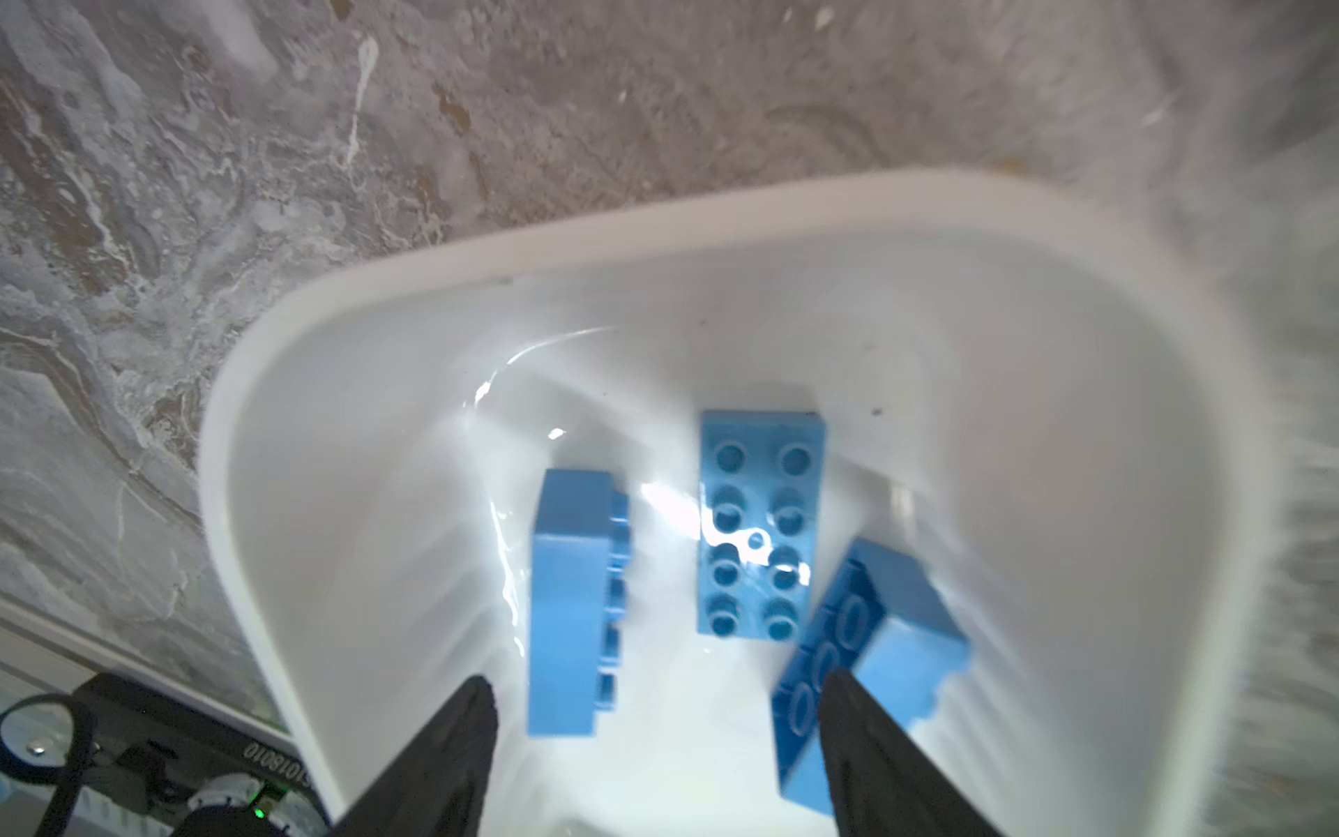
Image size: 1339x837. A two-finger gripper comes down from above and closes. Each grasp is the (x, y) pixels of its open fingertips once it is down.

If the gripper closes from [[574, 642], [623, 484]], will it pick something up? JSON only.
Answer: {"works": false, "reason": "too_narrow"}

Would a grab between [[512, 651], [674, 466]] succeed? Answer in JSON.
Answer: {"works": false, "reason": "blocked"}

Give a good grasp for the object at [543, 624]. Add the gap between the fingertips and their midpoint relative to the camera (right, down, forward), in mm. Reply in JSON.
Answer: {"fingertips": [[527, 567], [668, 578]], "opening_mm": 44, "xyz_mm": [-17, 39, 140]}

